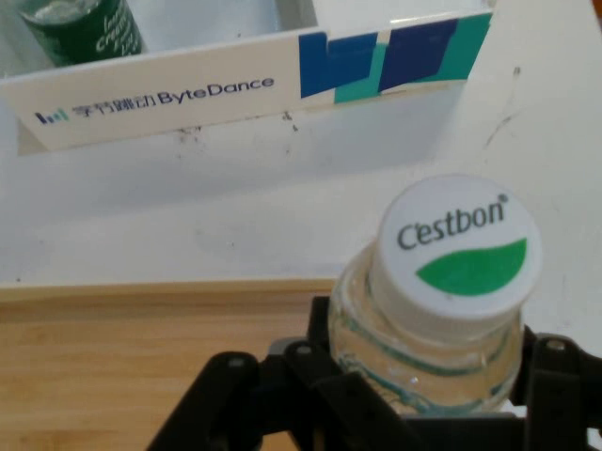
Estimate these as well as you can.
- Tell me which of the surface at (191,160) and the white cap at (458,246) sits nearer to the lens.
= white cap at (458,246)
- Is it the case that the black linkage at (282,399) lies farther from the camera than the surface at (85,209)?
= No
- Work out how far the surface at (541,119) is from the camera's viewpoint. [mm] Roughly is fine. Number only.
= 401
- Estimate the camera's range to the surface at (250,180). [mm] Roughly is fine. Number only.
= 391
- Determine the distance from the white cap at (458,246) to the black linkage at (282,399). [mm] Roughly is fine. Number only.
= 53
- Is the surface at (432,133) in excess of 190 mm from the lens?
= Yes
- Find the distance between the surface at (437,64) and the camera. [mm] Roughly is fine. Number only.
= 385
